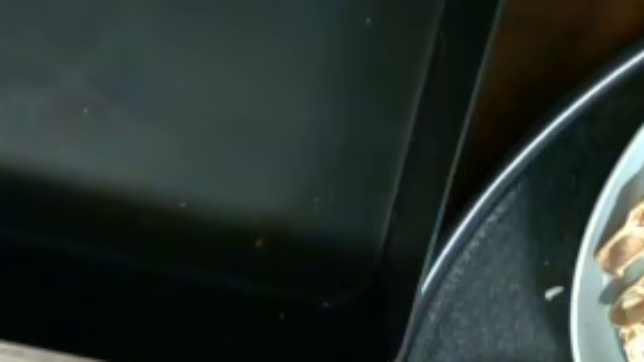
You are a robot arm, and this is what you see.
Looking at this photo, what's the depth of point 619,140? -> 20.1 centimetres
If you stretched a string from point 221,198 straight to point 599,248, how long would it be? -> 11.2 centimetres
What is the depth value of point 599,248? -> 21.0 centimetres
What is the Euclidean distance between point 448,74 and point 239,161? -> 6.5 centimetres
